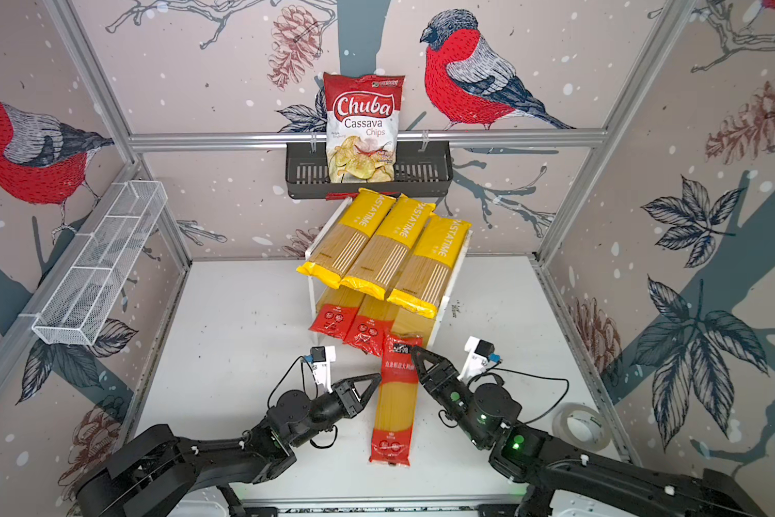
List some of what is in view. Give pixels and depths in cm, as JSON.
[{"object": "Chuba cassava chips bag", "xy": [362, 111], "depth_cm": 85.3}, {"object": "black wire hanging basket", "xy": [423, 167], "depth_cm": 96.6}, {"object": "horizontal aluminium frame bar", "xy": [139, 142], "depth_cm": 94.3}]
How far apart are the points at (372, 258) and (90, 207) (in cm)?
65.2
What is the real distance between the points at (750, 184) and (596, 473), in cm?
53.8
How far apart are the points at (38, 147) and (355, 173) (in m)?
0.629
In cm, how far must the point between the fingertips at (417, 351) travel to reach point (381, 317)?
13.5
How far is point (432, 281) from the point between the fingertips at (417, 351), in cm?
15.4
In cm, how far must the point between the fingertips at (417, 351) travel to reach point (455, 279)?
16.7
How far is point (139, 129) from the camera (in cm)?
94.6
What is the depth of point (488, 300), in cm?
112.7
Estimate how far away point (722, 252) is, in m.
0.668
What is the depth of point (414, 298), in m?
0.674
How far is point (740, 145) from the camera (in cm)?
63.0
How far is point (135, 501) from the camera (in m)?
0.427
